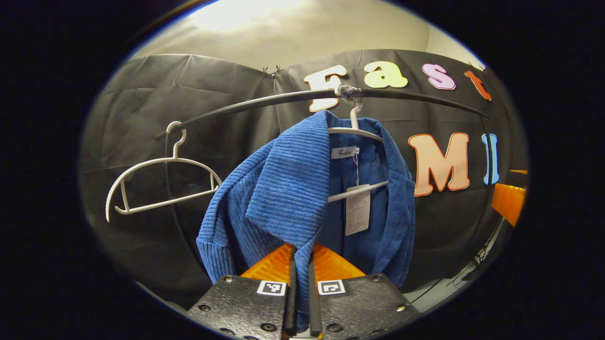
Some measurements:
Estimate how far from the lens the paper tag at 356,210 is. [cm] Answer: 21.0 cm
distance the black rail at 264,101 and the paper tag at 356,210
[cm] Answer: 23.4 cm
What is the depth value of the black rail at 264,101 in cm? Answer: 20.5 cm
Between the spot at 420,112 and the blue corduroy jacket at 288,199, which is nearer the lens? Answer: The blue corduroy jacket at 288,199
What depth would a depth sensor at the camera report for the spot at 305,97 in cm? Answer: 20.1 cm
